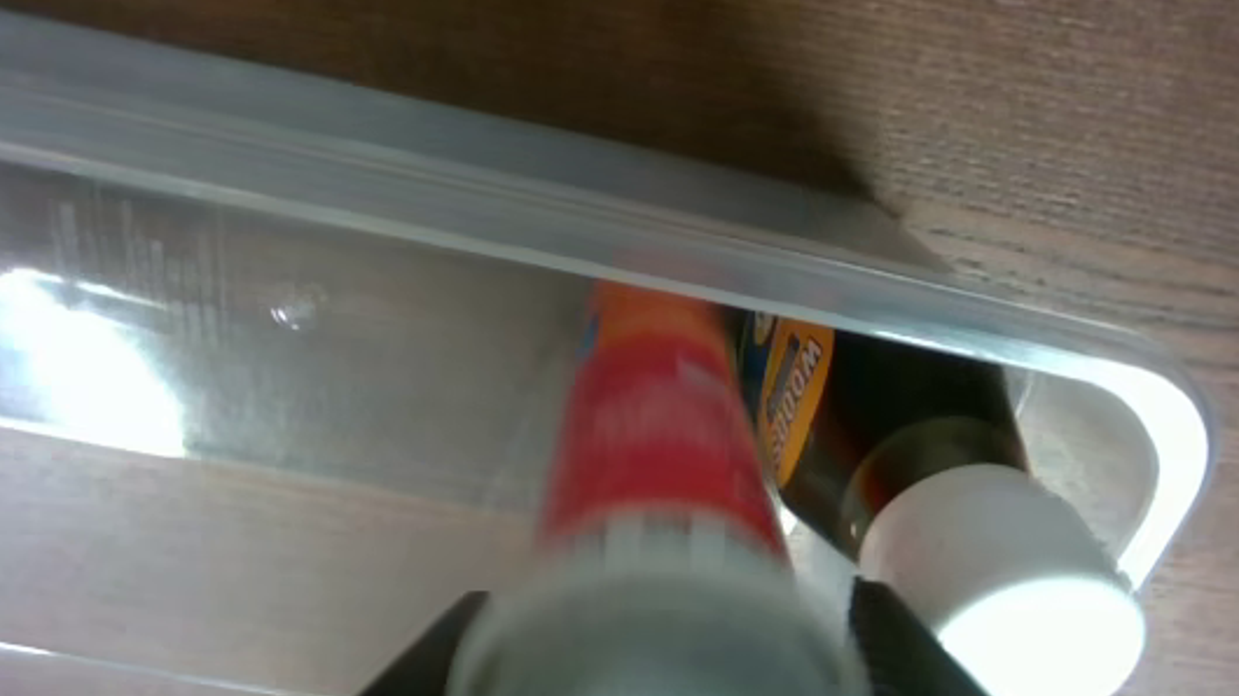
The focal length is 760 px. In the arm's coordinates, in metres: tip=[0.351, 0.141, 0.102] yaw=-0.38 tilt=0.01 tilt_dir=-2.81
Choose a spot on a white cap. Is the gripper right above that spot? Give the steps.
White cap: at (985, 552)
Going straight down, the gripper lands at: (649, 304)
Gap right in the image: about 0.039 m
Gap up in the image: about 0.015 m (measured in the arm's xy plane; from this camera angle, the point appears below the landing spot)
Image right, in the arm's axes = (cos(yaw), sin(yaw)) = (cos(-0.38), sin(-0.38)) = (0.929, -0.371)
Image up, in the arm's axes = (-sin(yaw), cos(yaw)) = (0.371, 0.929)
Move = gap right * image right + gap up * image up = 0.039 * (0.929, -0.371) + 0.015 * (0.371, 0.929) = (0.042, -0.001) m
Goal = tip + move = (0.351, 0.141) + (0.042, -0.001) = (0.393, 0.140) m
Length of the move = sqrt(0.042^2 + (-0.001)^2) = 0.042 m
Lined up (within 0.02 m)? 0.042 >= 0.02, so no
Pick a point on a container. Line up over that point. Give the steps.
Container: at (237, 391)
Going straight down, the gripper lands at: (649, 304)
Gap right in the image: about -0.115 m
Gap up in the image: about -0.027 m
Image right, in the arm's axes = (cos(yaw), sin(yaw)) = (cos(-0.38), sin(-0.38)) = (0.929, -0.371)
Image up, in the arm's axes = (-sin(yaw), cos(yaw)) = (0.371, 0.929)
Move = gap right * image right + gap up * image up = -0.115 * (0.929, -0.371) + (-0.027) * (0.371, 0.929) = (-0.117, 0.018) m
Goal = tip + move = (0.351, 0.141) + (-0.117, 0.018) = (0.234, 0.159) m
Length of the move = sqrt((-0.117)^2 + 0.018^2) = 0.118 m
Lined up before the move (within 0.02 m)? 0.118 >= 0.02, so no
